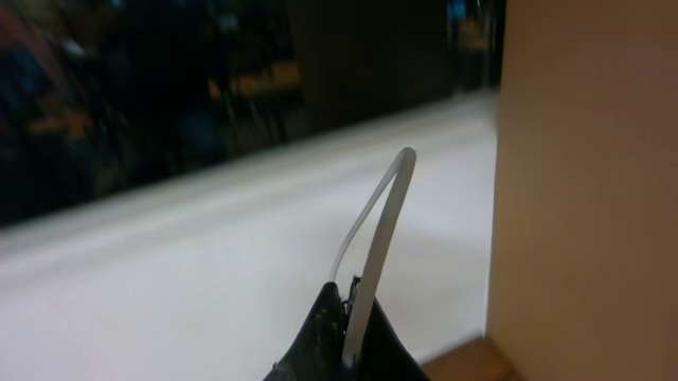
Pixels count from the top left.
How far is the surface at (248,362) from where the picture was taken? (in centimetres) ~40.1 centimetres
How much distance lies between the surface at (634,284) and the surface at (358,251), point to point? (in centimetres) ~25.3 centimetres
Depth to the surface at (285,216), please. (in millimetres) ~337 millimetres
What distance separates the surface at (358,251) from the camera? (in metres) ~0.392 metres
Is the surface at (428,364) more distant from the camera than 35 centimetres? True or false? True
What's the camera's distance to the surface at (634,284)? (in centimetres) ~29.5 centimetres
